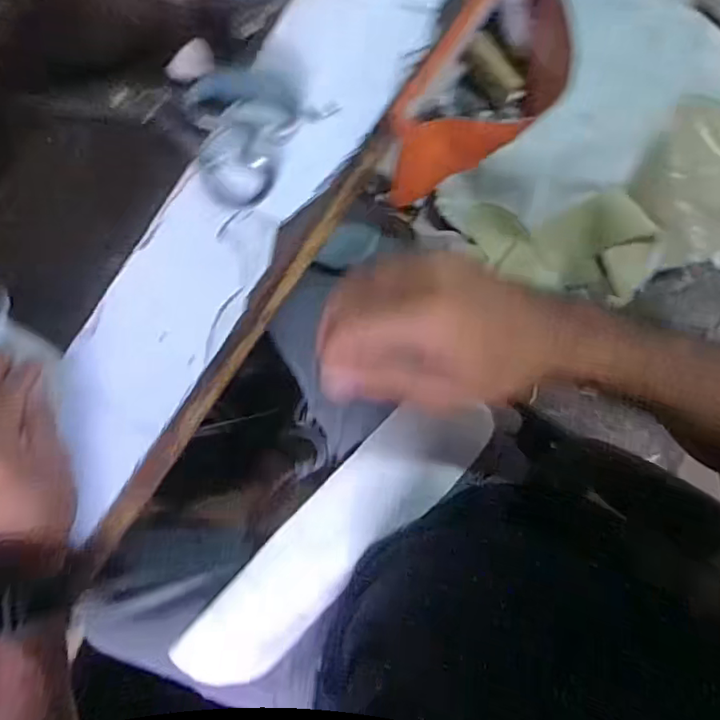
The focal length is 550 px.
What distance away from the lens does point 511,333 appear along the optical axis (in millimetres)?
278

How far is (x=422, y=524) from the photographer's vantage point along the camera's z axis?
575 mm

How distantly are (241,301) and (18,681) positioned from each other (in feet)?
0.969

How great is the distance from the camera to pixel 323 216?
40.7cm

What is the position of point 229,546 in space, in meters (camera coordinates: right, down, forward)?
(-0.180, 0.256, 0.755)

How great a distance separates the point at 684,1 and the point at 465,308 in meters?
1.151

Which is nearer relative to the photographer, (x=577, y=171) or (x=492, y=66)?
(x=492, y=66)

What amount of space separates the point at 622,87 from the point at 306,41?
87.0cm

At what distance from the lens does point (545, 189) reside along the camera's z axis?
0.999 metres

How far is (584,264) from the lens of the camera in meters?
1.049

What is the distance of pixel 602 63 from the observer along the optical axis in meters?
1.053

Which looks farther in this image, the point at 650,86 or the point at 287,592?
the point at 650,86

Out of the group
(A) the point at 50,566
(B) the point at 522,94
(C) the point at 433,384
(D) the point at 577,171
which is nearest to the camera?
(C) the point at 433,384

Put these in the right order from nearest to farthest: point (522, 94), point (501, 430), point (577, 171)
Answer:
point (522, 94) → point (501, 430) → point (577, 171)

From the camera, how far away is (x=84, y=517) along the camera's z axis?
412 mm

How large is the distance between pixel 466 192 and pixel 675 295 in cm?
46.0

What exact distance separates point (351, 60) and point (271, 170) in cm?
9.5

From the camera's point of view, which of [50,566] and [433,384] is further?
[50,566]

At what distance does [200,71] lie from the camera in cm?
38.7

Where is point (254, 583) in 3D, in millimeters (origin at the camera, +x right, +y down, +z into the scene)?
(-116, 246, 603)

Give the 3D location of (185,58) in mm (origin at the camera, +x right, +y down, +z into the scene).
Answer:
(-121, -209, 381)

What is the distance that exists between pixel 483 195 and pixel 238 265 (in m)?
0.741

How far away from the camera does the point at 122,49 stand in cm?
44.4
